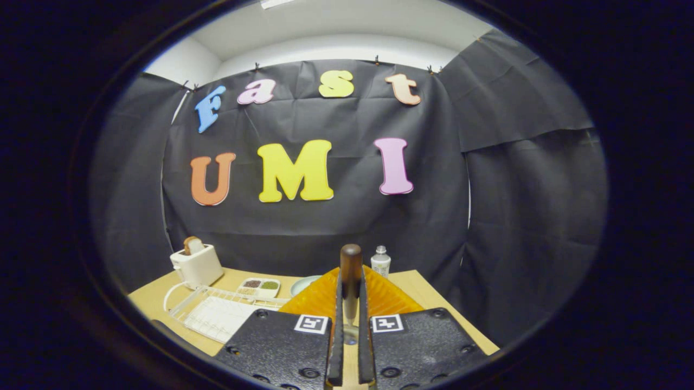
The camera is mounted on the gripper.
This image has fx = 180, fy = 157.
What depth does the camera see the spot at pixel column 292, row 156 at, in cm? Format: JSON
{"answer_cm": 73.0}
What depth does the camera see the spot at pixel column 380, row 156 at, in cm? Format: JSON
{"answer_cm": 76.5}
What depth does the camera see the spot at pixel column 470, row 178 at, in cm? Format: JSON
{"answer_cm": 76.8}
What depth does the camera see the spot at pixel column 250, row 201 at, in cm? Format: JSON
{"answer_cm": 70.5}
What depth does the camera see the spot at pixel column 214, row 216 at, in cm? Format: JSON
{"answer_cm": 67.4}
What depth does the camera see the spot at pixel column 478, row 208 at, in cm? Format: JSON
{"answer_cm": 71.3}
